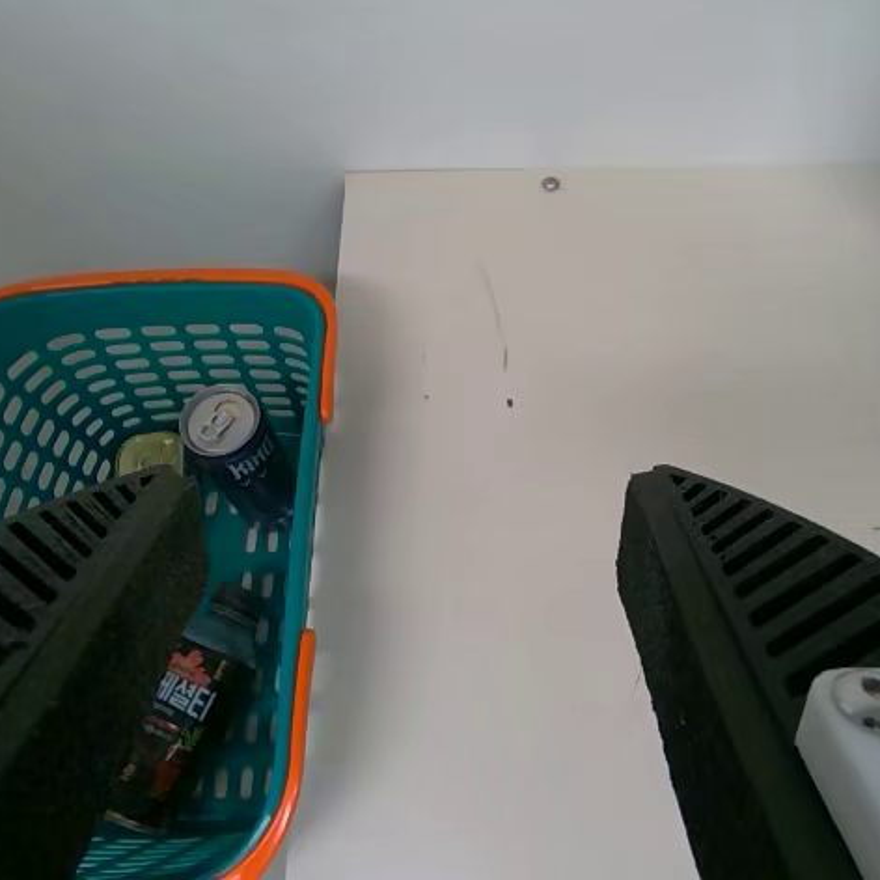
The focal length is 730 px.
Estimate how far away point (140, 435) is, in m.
0.602
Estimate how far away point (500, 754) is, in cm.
40.4
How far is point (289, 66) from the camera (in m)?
0.522
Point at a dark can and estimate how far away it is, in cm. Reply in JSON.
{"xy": [230, 437], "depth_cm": 48.6}
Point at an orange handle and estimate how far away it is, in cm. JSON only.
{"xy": [226, 275], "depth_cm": 50.6}
